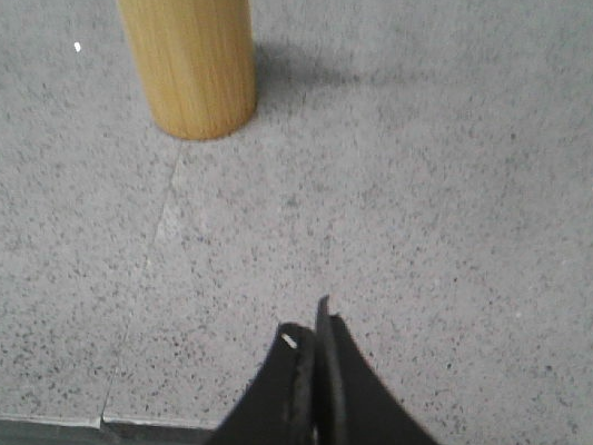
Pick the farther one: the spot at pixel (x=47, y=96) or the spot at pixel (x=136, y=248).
The spot at pixel (x=47, y=96)

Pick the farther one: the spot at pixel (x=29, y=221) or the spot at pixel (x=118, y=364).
The spot at pixel (x=29, y=221)

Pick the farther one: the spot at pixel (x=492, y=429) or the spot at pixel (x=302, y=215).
The spot at pixel (x=302, y=215)

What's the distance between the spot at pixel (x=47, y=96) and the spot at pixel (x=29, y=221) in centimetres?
12 centimetres

